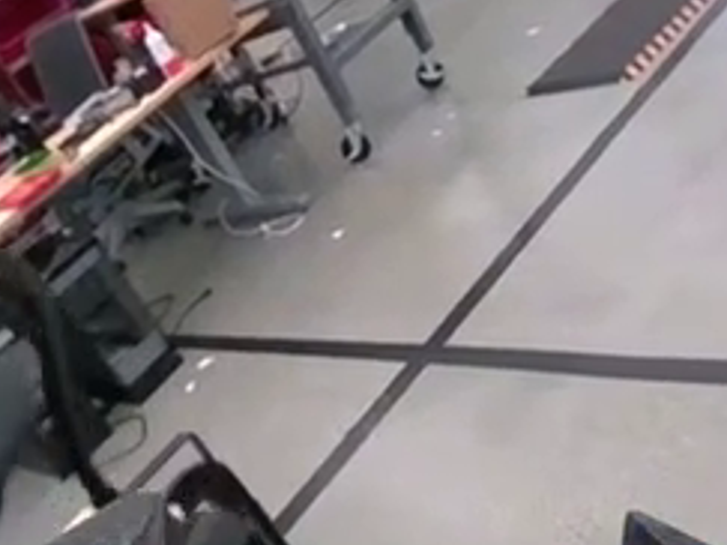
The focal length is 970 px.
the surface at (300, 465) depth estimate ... 232.5 centimeters.
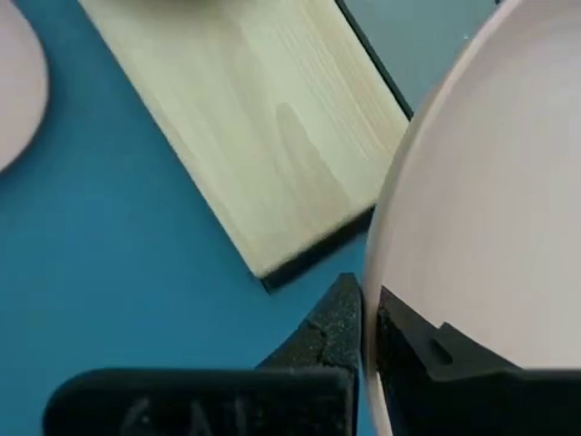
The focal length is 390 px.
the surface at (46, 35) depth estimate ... 35.6 centimeters.
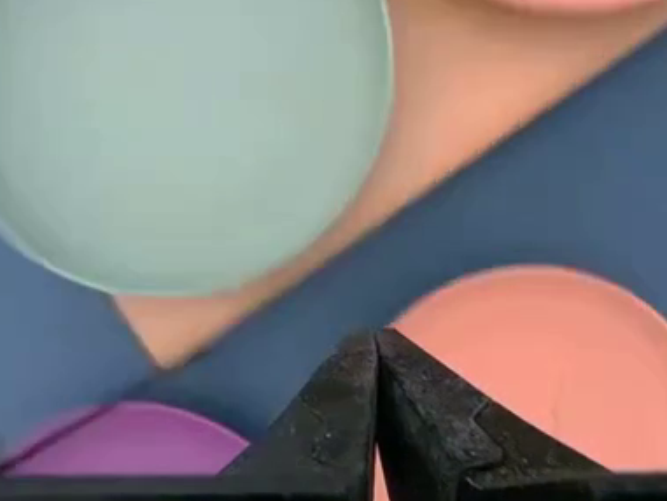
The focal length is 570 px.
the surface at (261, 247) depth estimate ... 26.8 centimeters.
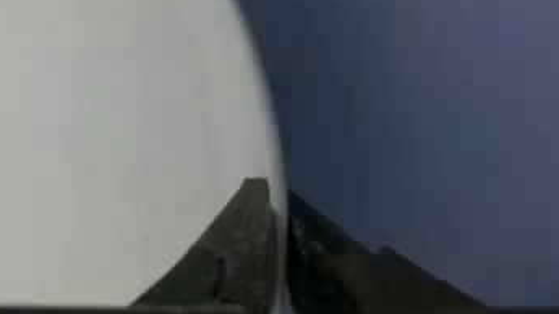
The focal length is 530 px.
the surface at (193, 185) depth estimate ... 13.0 centimeters.
